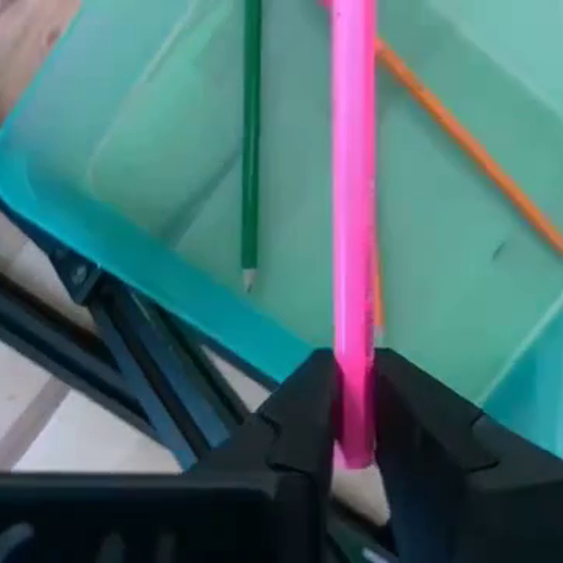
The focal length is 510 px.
(1) How big a vertical shift, in the gripper frame, aims the gripper at the long pink-red pencil in cm? Round it.
Solution: Offset is 1 cm up.
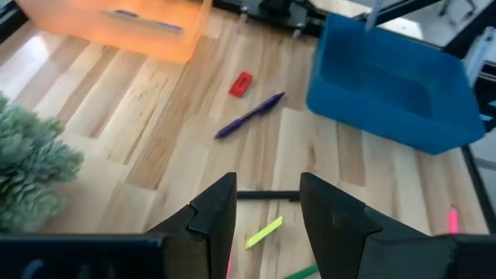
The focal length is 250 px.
(2) How big a vertical shift, in the gripper frame, aims the gripper at the yellowish eraser in cm? Round it.
Solution: Offset is 13 cm down.
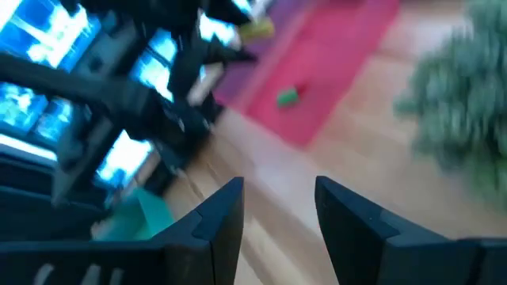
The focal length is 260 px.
(3) How big a vertical shift, in the gripper frame, aims the gripper at the yellowish eraser in cm? Round it.
Solution: Offset is 8 cm up.
